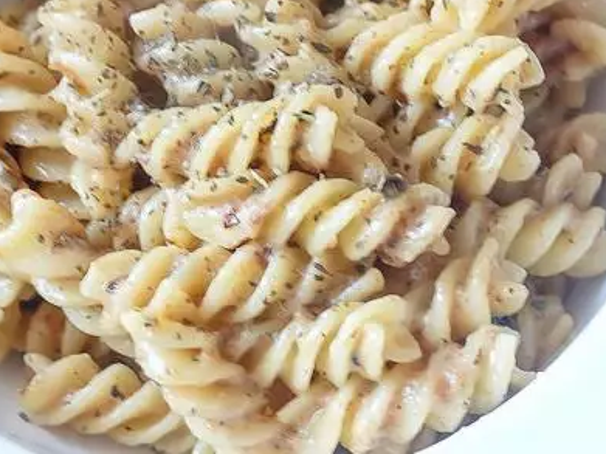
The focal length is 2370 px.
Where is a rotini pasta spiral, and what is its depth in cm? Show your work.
Pixel: (220, 282)
Edges: (81, 285), (382, 282)
Size in pixels = √((382 − 81)² + (285 − 282)²) = 301 px
Real size ≈ 4.6 cm
Distance from the camera = focal length × real size / size in pixels = 2370 × 4.6 / 301 = 36.2 cm
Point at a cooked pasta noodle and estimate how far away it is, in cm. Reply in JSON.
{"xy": [92, 87], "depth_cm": 37.4}
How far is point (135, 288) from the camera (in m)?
0.36
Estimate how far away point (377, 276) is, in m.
0.37
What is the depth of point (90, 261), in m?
0.37
